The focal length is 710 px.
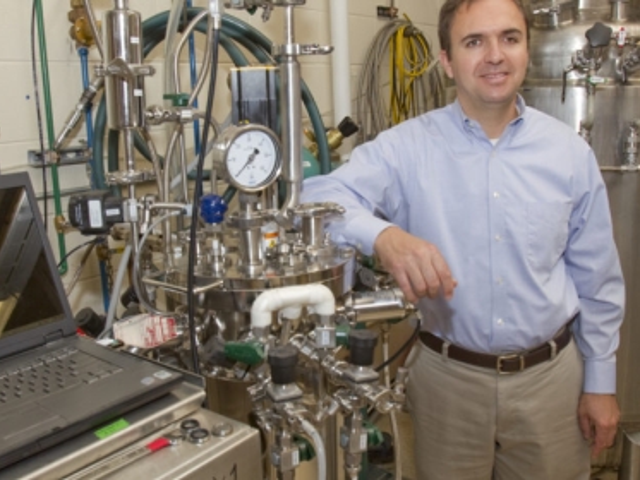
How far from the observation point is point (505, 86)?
140cm

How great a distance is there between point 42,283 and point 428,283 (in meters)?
0.60

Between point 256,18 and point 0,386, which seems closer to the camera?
point 0,386

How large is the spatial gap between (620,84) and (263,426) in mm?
1472

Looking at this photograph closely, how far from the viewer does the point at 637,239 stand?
2053 mm

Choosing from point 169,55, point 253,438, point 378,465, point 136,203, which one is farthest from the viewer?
point 378,465

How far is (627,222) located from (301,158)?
1.16 metres

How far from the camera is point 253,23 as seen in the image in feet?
7.19

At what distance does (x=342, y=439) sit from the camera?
3.54 ft

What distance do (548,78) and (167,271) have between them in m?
1.36

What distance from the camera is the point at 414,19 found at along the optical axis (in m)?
2.95

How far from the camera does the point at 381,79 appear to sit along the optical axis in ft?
9.00

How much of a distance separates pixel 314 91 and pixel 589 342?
4.39 feet

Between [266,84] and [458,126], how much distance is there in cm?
42

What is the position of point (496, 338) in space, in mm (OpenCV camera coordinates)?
(362, 202, 1449)

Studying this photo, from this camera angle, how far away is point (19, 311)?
1055mm

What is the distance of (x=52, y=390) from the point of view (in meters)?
0.91

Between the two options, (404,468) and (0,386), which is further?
(404,468)

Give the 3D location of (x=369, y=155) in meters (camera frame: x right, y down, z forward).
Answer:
(0.10, -0.18, 1.49)

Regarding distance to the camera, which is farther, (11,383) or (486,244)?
(486,244)

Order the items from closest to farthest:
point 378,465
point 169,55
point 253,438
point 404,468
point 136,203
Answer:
point 253,438
point 136,203
point 169,55
point 378,465
point 404,468

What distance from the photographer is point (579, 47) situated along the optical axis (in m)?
2.01

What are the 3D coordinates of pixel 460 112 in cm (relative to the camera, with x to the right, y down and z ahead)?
(30, -27, 150)
